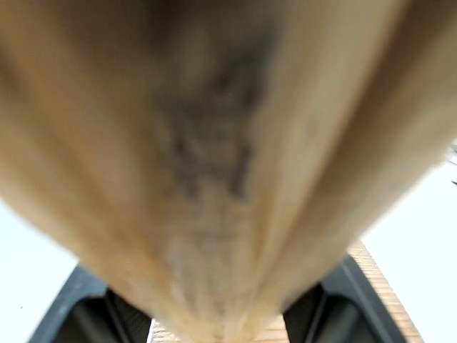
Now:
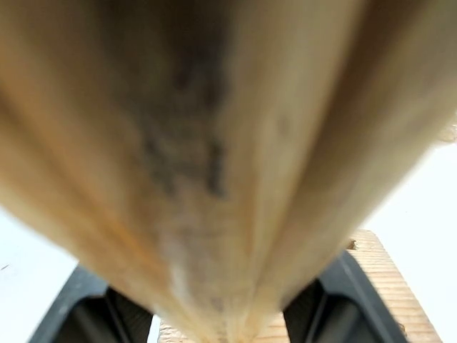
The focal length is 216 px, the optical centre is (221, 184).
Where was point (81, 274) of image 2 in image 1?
on the gripper
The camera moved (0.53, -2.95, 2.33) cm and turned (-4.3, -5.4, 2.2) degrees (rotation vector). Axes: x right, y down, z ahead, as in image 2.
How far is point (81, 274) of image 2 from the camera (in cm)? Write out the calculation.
Match in image 1: it moves with the camera, so can't triangulate
Estimated depth ≈ 5.3 cm
